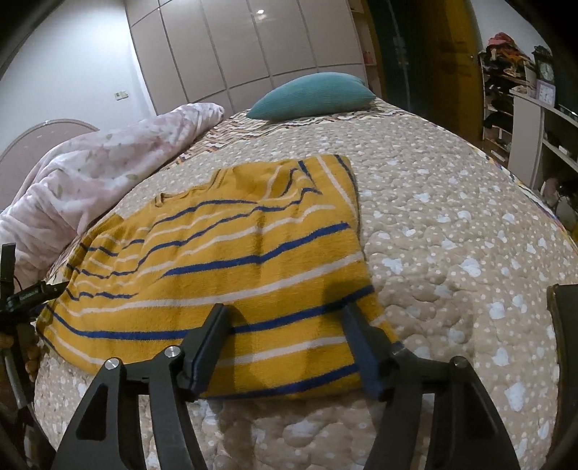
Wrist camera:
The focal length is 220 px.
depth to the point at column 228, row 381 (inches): 3.6
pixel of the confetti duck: not visible
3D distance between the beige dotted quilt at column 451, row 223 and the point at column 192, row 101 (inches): 95.4
